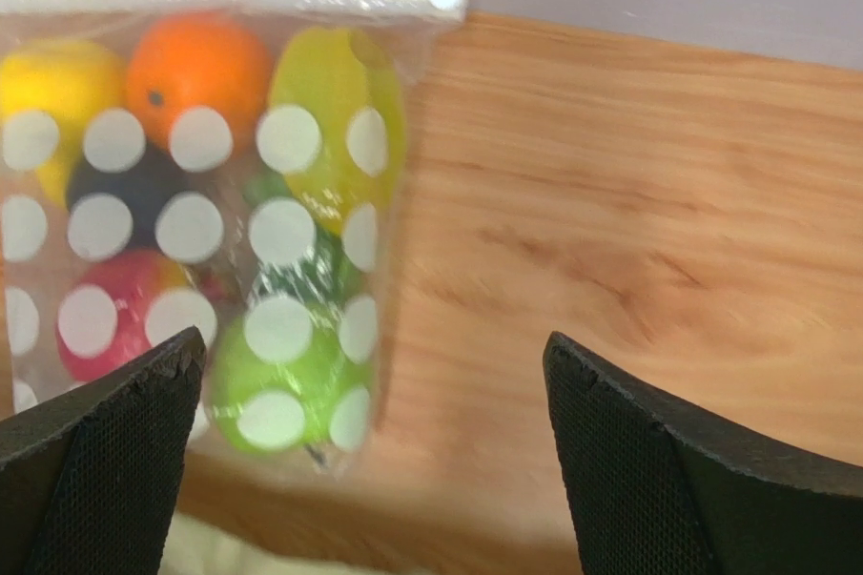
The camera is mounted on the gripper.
Cropping away the lower part of the picture bit by bit, which of the yellow lemon at (52,77) or the red apple at (109,319) is the last to remain?
the yellow lemon

Judging by the camera image, is 'the gripper is not to the right of the yellow lemon at (52,77)' true or false?
false

Suppose two copies of the yellow lemon at (52,77) slid sideways at the same speed in opposite directions. Which way, left or right, is the one that exits the photo last going?
right

